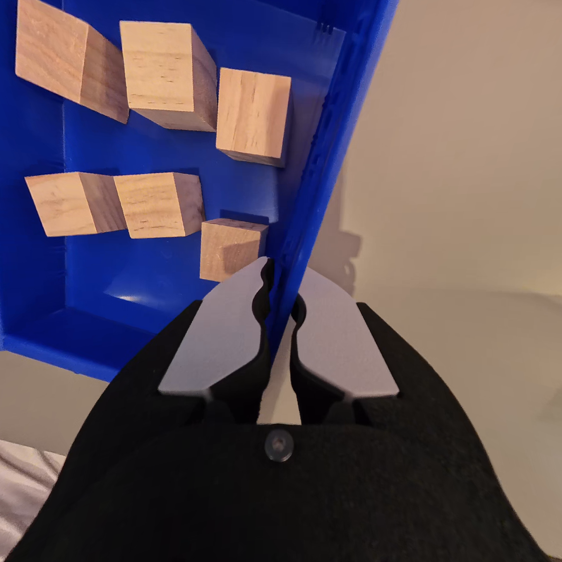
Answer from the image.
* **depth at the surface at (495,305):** 19.3 centimetres
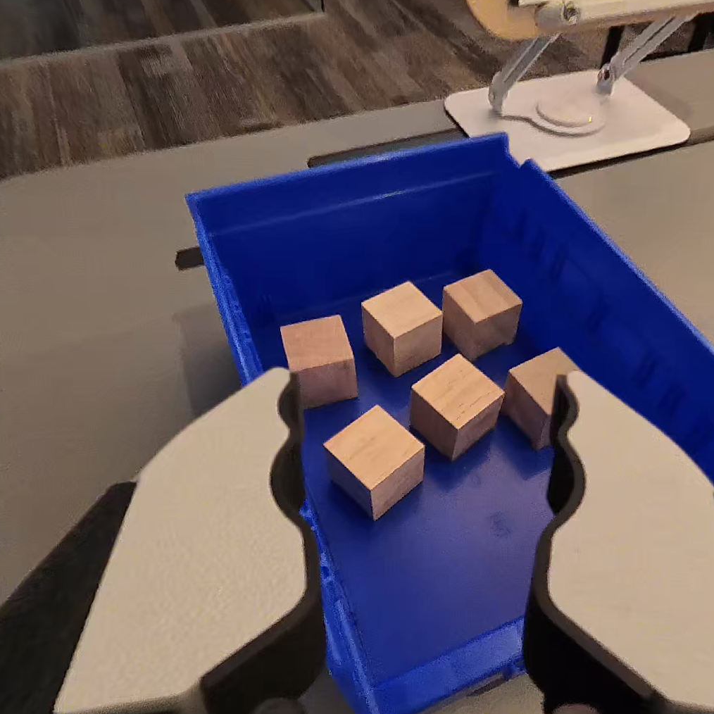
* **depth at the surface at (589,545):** 7.5 centimetres
